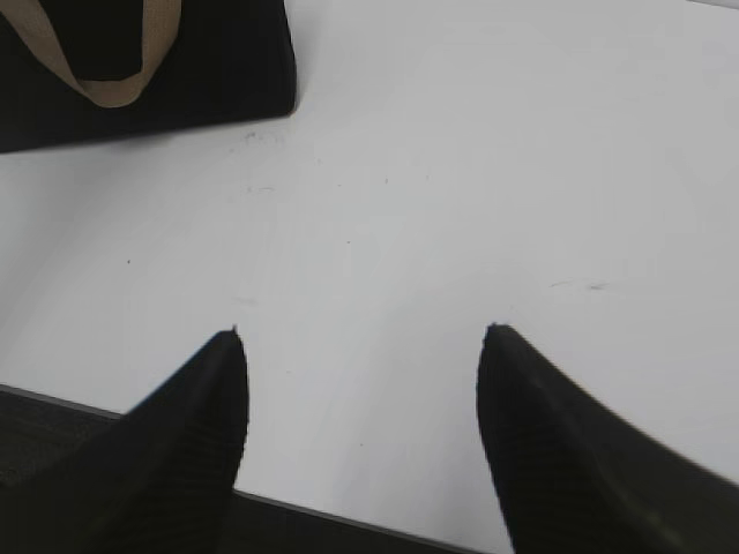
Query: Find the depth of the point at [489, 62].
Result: approx. 526 millimeters
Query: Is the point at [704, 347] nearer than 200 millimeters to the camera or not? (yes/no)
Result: no
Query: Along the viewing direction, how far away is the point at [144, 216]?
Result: approx. 417 millimeters
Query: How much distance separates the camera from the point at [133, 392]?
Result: approx. 345 millimeters
